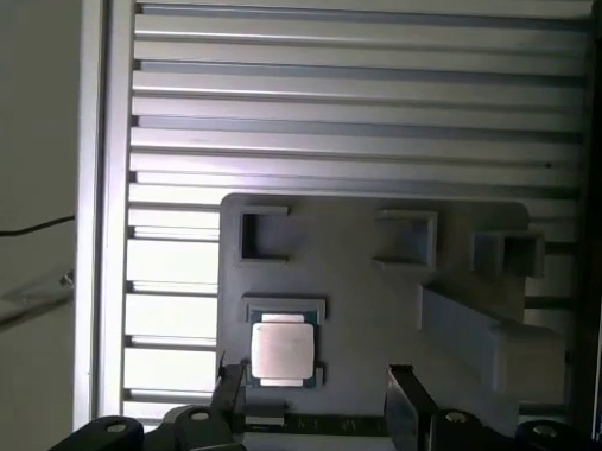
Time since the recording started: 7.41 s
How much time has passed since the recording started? 7.41 seconds have passed since the recording started.
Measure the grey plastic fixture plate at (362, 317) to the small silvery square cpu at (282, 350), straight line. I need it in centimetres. 6.2
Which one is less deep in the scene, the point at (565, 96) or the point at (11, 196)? point at (565, 96)
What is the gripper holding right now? Nothing, its fingers look open
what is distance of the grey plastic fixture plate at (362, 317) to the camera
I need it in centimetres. 33.3
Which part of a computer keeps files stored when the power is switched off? The storage drive, such as an SSD
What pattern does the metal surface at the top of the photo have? Parallel horizontal grooves
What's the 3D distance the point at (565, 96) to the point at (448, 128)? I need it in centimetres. 8.7
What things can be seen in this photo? Gripper fingers, grey fixture plate, square chip, grooved metal bed, dark cable
